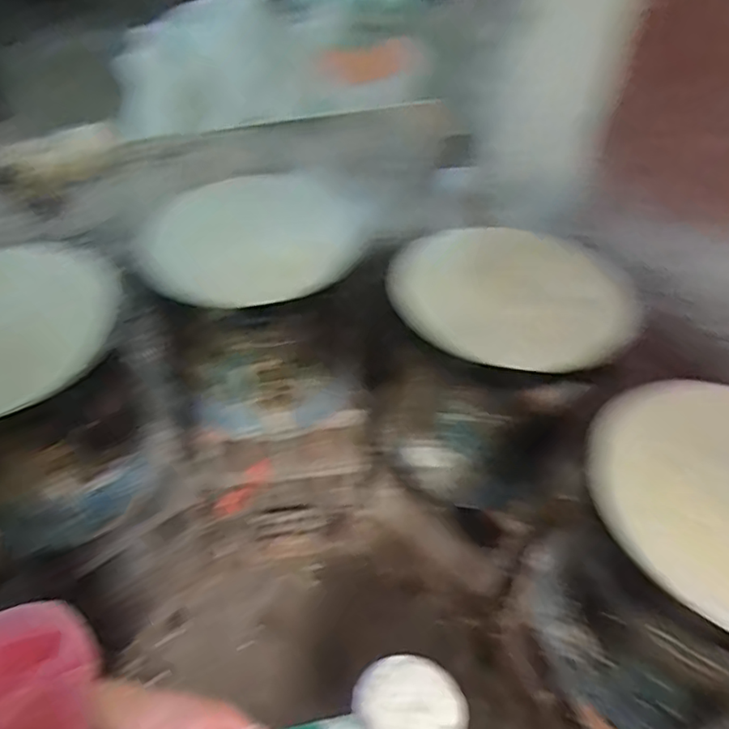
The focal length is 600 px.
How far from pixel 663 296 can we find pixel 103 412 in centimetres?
113.4

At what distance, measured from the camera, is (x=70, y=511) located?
107.6 cm

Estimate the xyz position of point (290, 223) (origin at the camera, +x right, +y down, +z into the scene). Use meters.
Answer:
(-0.191, -0.364, 1.554)

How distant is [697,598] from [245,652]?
3.682 feet

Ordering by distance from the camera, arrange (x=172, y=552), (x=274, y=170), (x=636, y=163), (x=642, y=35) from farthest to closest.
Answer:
(x=172, y=552)
(x=274, y=170)
(x=636, y=163)
(x=642, y=35)

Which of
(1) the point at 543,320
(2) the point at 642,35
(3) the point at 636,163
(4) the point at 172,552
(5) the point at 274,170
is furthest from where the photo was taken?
(4) the point at 172,552

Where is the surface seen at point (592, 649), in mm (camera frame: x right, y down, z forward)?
(347, 434, 920)

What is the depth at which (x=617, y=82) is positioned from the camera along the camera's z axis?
47.99 inches

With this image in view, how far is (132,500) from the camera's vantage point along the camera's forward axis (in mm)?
1156

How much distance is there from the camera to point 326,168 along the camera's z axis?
4.740 feet

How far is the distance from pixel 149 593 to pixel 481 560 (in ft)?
2.709

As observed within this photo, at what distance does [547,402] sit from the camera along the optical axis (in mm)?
945

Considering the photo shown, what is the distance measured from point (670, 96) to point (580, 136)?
0.697 feet

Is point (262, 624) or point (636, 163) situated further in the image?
point (262, 624)

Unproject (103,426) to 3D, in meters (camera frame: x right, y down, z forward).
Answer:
(-0.435, 0.103, 1.007)

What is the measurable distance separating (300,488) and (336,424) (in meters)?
0.279

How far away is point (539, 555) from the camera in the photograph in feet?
4.372

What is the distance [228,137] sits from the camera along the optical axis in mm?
1385

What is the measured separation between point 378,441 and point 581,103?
881mm

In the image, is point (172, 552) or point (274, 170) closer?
point (274, 170)

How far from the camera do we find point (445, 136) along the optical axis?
1.488m

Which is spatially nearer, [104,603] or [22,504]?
[22,504]

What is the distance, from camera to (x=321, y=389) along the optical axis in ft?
4.001
